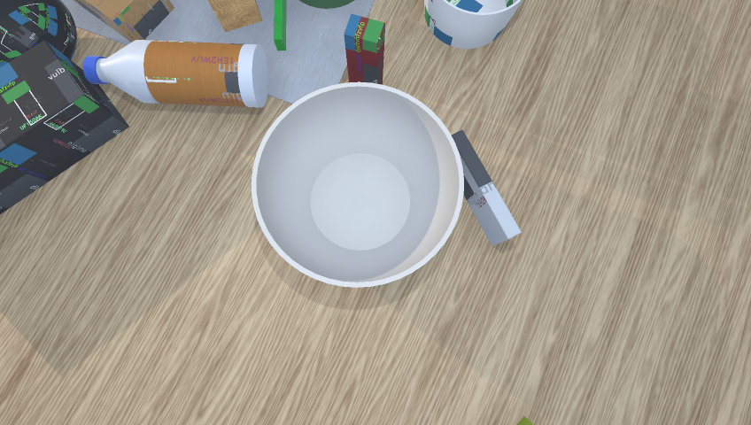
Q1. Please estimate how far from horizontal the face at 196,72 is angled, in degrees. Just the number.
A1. 25

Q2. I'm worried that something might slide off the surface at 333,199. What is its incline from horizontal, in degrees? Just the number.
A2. 0

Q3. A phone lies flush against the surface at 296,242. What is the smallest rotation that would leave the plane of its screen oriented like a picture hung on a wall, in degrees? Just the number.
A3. 27

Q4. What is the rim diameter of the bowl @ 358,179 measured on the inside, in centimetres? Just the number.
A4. 18.9

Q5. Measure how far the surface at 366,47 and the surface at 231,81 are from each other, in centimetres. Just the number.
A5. 15.1

